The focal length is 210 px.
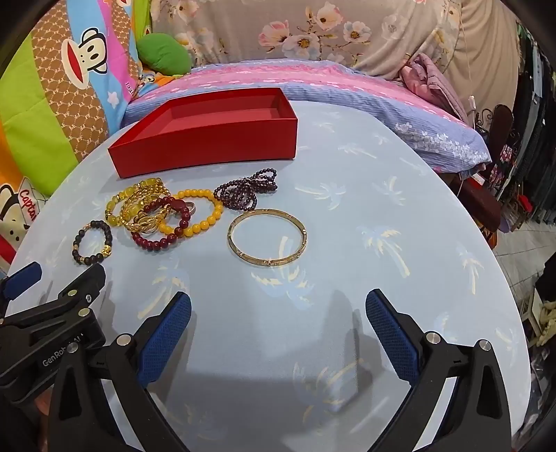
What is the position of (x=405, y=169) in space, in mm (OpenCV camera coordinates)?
(170, -87, 244)

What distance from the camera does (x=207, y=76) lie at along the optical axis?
0.660 metres

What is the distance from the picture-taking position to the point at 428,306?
0.123 metres

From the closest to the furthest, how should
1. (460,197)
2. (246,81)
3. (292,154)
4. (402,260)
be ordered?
(402,260) → (292,154) → (246,81) → (460,197)

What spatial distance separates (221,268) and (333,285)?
0.078 m

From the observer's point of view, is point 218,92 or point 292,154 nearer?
point 292,154

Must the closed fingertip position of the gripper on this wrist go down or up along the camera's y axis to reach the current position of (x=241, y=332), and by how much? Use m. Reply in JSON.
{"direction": "down", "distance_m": 0.021}

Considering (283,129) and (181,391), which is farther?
(283,129)

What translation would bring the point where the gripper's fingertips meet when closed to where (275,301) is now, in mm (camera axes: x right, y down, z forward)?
(-3, 6, 2)

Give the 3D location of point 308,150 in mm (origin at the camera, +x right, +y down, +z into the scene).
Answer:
(38, -108, 261)

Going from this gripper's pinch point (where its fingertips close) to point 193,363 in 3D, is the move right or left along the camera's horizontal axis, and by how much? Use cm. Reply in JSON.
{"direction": "left", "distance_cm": 5.1}

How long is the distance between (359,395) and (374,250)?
107 mm

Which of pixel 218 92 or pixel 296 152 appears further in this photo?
pixel 218 92

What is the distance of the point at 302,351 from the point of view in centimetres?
10.9

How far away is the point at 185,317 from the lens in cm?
10.4

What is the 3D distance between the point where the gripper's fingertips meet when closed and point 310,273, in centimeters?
2.7

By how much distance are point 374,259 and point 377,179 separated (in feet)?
0.382

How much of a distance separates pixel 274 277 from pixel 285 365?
59 mm

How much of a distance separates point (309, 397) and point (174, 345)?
0.075m

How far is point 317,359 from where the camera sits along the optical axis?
10.6cm

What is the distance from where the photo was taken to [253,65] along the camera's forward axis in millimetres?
865

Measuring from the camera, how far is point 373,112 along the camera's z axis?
475mm

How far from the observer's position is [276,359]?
0.106m

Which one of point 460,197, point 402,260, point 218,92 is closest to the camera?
point 402,260

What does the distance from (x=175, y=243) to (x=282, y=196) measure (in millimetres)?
104

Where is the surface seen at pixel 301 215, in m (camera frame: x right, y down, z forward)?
(0.019, -0.016, 0.182)

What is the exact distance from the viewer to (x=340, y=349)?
0.109 metres
